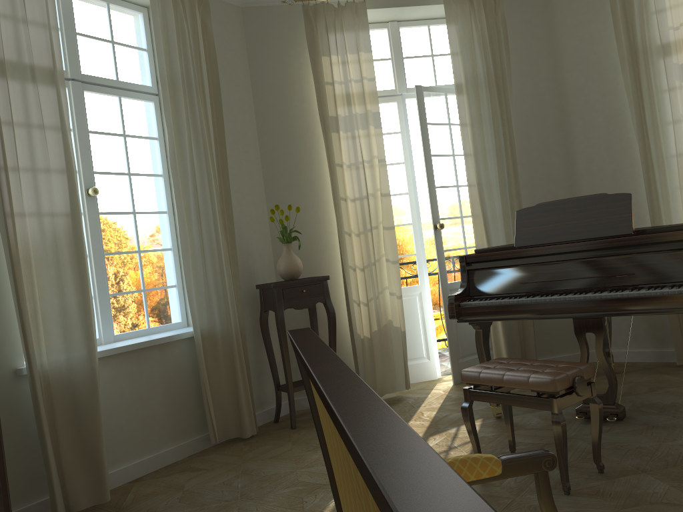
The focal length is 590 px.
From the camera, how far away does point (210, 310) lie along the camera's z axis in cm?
426

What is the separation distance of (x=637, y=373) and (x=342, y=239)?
267 cm

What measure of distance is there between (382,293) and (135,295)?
6.60 ft

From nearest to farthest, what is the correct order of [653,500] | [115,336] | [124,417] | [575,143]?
1. [653,500]
2. [124,417]
3. [115,336]
4. [575,143]

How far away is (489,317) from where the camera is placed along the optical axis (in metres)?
3.75

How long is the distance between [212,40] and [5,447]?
3.10 m

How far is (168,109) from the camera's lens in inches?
162

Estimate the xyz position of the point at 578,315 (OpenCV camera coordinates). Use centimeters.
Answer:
(137, 35, 342)

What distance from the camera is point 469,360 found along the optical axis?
5.38 metres

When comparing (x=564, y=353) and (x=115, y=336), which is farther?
(x=564, y=353)

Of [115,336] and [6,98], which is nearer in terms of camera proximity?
[6,98]

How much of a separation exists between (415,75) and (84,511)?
4.44 meters

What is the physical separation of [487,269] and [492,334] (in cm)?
136

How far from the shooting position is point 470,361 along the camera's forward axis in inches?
212

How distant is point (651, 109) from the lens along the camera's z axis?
4.87m

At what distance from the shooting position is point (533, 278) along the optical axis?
3.77 m

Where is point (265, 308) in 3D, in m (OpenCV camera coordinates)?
(-0.60, 0.41, 4.68)

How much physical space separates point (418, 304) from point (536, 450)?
161 inches

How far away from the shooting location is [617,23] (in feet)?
16.4

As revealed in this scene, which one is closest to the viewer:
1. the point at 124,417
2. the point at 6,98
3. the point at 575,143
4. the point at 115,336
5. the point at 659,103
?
the point at 6,98

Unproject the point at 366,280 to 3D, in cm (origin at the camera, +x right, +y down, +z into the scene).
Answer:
(21, 21, 498)

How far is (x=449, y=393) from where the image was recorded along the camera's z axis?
4986 mm

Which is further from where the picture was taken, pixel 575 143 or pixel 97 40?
pixel 575 143
